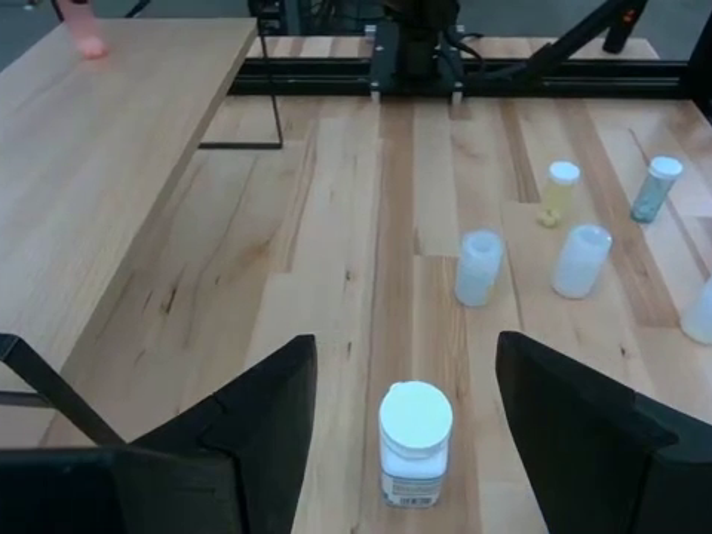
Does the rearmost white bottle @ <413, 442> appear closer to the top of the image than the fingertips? No.
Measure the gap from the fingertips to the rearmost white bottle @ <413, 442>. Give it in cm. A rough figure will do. The fingertips are 15 cm from the rearmost white bottle @ <413, 442>.
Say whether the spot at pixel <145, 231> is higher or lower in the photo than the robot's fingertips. In the photo, the spot at pixel <145, 231> appears higher than the robot's fingertips.
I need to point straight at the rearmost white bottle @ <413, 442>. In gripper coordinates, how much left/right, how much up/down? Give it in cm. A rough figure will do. To center the rearmost white bottle @ <413, 442> on the tool axis, the gripper moves 2 cm to the right and 11 cm down.
